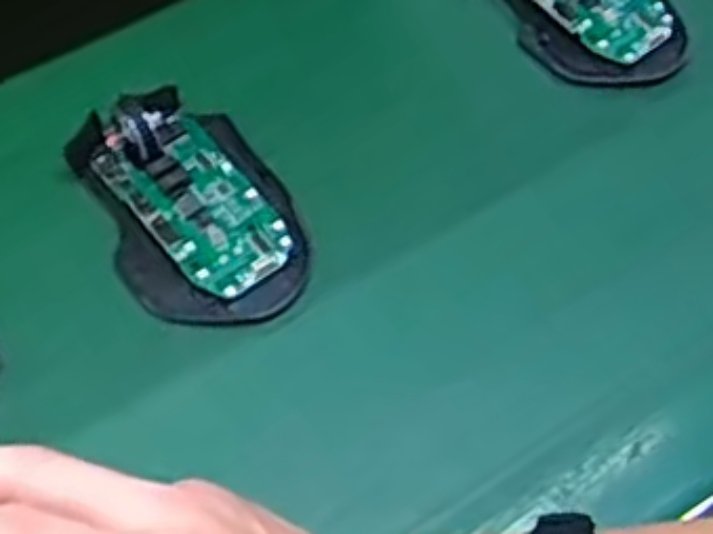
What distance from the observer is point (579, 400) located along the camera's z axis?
0.530m

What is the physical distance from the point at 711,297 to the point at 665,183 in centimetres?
5.5

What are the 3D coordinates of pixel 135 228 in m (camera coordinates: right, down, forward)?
(-0.090, -0.016, 0.496)

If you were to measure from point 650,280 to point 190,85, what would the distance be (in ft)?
0.950

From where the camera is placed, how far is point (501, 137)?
0.581m

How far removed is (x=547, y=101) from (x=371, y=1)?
0.380ft

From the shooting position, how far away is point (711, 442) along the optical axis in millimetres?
534

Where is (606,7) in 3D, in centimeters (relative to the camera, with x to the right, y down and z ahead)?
(11.5, -12.0, 54.5)

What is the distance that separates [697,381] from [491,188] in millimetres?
135

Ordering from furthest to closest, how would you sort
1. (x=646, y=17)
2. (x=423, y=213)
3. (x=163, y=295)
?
1. (x=423, y=213)
2. (x=646, y=17)
3. (x=163, y=295)

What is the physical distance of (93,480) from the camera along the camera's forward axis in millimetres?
353

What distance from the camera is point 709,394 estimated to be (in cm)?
53.6

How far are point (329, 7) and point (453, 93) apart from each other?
0.288 feet

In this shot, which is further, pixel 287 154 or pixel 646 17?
pixel 287 154

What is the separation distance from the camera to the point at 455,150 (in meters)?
0.602

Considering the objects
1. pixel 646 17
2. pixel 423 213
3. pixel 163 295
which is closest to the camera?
pixel 163 295

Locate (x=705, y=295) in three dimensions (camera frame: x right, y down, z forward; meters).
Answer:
(0.156, 0.013, 0.534)

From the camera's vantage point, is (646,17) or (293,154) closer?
(646,17)

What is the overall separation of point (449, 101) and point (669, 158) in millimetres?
121

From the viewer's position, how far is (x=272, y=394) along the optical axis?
527 mm

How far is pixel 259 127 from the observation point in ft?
2.194

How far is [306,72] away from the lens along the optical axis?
2.122ft

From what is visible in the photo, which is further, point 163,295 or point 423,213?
point 423,213
